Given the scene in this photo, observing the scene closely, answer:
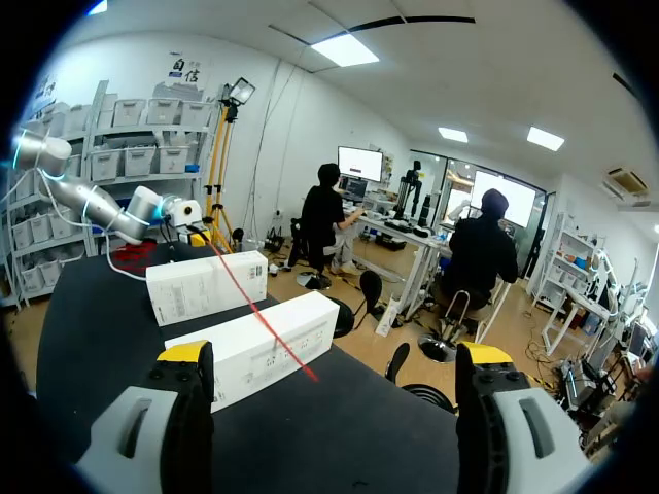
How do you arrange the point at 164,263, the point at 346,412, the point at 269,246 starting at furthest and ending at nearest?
the point at 269,246 > the point at 164,263 > the point at 346,412

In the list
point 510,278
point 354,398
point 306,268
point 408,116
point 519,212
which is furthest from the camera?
point 408,116

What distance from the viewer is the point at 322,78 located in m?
2.586

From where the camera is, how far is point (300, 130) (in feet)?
9.024

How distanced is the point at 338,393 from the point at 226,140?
229.0cm

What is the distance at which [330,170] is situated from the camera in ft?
6.092

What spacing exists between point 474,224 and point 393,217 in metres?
0.992

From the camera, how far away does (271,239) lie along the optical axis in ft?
9.784

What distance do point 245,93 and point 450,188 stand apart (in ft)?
17.443

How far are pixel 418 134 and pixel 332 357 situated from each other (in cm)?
557.4

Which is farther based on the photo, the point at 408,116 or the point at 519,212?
the point at 408,116

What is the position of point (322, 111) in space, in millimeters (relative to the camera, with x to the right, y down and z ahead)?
(-195, -2206, 2899)

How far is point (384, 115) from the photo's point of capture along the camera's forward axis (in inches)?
153.51

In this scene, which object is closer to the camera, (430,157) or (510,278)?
(510,278)

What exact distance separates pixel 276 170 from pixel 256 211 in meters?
0.623

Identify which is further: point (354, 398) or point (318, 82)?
point (318, 82)

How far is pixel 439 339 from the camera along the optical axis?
1.578 meters

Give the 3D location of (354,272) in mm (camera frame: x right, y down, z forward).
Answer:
(223, 231, 2472)

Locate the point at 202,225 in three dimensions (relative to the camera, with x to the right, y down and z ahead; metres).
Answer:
(-0.356, -0.070, 0.501)

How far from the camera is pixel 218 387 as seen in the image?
21.1cm

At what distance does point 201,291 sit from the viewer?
1.239 ft

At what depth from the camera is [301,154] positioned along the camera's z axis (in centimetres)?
296.2

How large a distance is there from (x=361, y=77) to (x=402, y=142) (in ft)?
10.091
